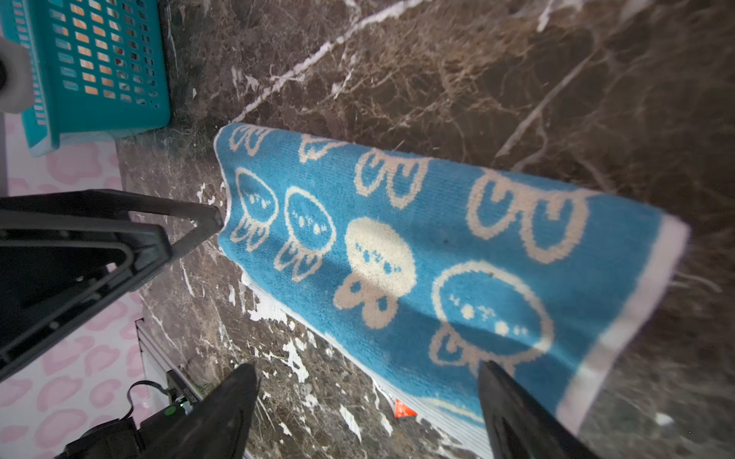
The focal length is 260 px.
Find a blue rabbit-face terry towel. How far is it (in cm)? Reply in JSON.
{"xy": [442, 265], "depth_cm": 12.3}
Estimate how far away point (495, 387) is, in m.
0.080
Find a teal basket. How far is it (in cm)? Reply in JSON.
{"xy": [93, 43], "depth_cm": 24.5}
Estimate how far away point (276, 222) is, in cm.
20.0
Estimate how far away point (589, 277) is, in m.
0.087
